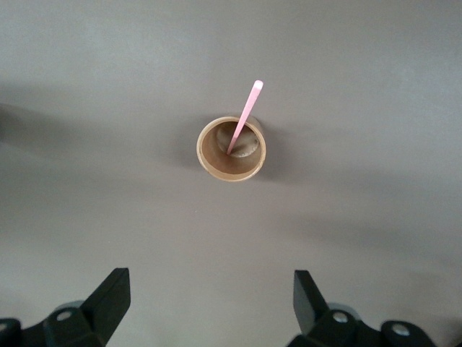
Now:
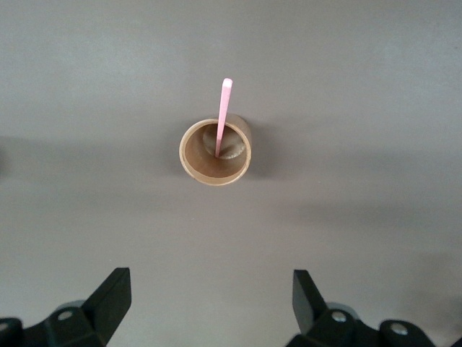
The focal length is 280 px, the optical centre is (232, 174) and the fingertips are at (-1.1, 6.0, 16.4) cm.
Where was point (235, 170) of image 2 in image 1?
[247, 169]
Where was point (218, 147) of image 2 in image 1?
[232, 144]
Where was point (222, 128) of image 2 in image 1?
[241, 127]
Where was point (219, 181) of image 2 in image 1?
[230, 177]
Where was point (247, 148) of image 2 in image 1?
[262, 149]
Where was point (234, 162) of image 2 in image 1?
[245, 161]
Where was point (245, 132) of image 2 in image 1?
[262, 133]
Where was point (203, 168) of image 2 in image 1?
[216, 163]
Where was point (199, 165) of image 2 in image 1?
[212, 160]
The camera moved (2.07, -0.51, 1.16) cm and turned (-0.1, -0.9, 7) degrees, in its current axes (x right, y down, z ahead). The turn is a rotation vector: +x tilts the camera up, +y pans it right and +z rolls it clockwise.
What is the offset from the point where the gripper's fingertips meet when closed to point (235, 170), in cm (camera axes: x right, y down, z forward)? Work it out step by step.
Match in image 1: (247, 169)
Lens distortion: small
Corrected for the turn = (247, 169) rotated by (0.1, 0.9, -7) degrees = (251, 166)
Shift in x = 251 − 235 = 16 px
Pixels from centre = 251 − 232 = 19 px
Depth = (focal length × move right − pixels from centre × move ahead) / shift = (280 × 2.07 − 19 × 1.16) / 16 = (579.6 − 22.04) / 16 = 557.56 / 16 = 34.8 cm
Right of the camera = (x − centre x) × depth / focal length = (235 − 232) × 34.8 / 280 = 0.4 cm
Down from the camera = (y − centre y) × depth / focal length = (170 − 174) × 34.8 / 280 = -0.5 cm
From the fingertips = (right, down, depth) − fingertips = (0.4, -0.5, 34.8) − (-1.1, 6.0, 16.4) = (1.5, -6.5, 18.4) cm
Between the fingers? no
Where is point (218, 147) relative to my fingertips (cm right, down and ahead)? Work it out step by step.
Match in image 1: (232, 144)
Lens distortion: small
Corrected for the turn = (232, 144) rotated by (0.1, 0.9, -7) degrees = (233, 143)
Shift in x = 233 − 218 = 15 px
Pixels from centre = 233 − 232 = 1 px
Depth = (focal length × move right − pixels from centre × move ahead) / shift = (280 × 2.07 − 1 × 1.16) / 15 = (579.6 − 1.16) / 15 = 578.44 / 15 = 38.6 cm
Right of the camera = (x − centre x) × depth / focal length = (218 − 232) × 38.6 / 280 = -1.9 cm
Down from the camera = (y − centre y) × depth / focal length = (147 − 174) × 38.6 / 280 = -3.7 cm
From the fingertips = (right, down, depth) − fingertips = (-1.9, -3.7, 38.6) − (-1.1, 6.0, 16.4) = (-0.8, -9.7, 22.2) cm
Between the fingers? no
